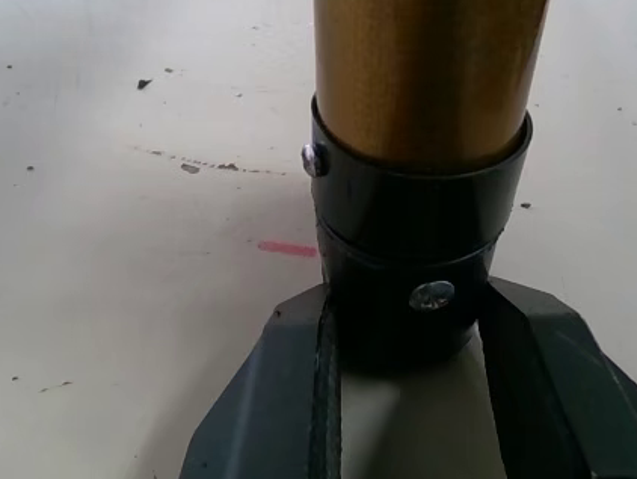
whether the spot at pixel 36,174 is farther from the viewer than the spot at pixel 206,454
True or false?
Answer: true
I want to know how far the spot at pixel 11,445 is from the camera.
Answer: 9.2 centimeters
I'd like the distance from the camera to the spot at pixel 201,224.
Answer: 12.1 centimeters
Please tell me the depth of the spot at pixel 480,414 as seen from the camera.
Answer: 9.5 centimeters
Say whether the spot at pixel 488,357 sits closer to the lens than the spot at pixel 243,115 does. True or false?
Answer: true
How far is the spot at pixel 243,115 to the spot at pixel 206,454?
Answer: 9.6 centimeters
